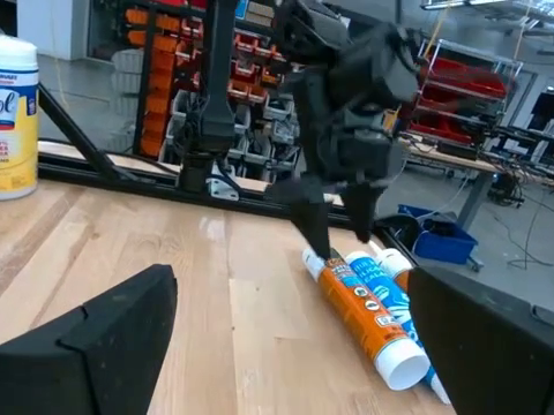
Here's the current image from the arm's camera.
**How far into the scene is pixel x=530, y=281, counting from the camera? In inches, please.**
108.0 inches.

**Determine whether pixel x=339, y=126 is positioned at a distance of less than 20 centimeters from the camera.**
No.

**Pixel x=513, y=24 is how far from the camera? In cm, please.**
473.0 centimeters.

